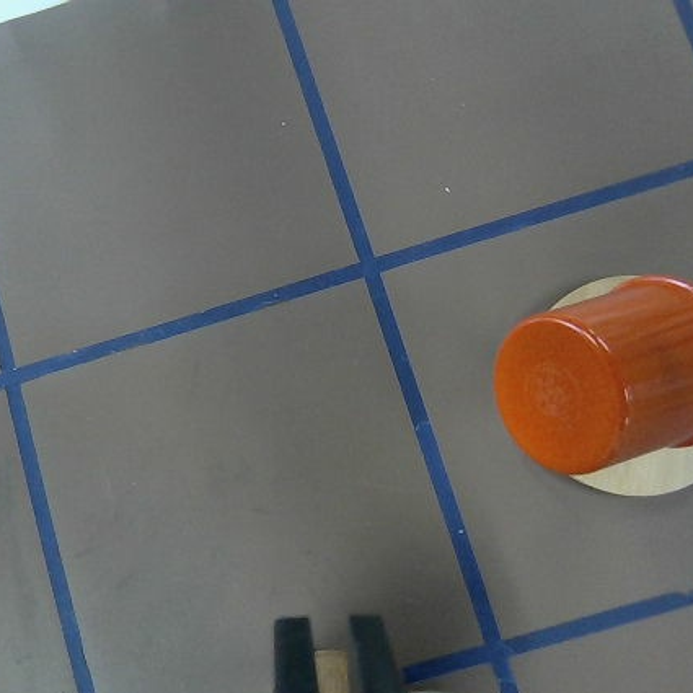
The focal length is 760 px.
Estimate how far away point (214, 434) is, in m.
0.465
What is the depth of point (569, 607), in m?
0.434
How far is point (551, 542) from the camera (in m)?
0.440
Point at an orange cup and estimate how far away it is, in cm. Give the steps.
Location: (633, 370)
Endpoints: (600, 297), (641, 453)
Apparent size = √((641 − 600)² + (453 − 297)²) = 161 px
Real size ≈ 6.3 cm
Distance = focal length × real size ÷ apparent size = 760 × 6.3 ÷ 161 = 29.7 cm
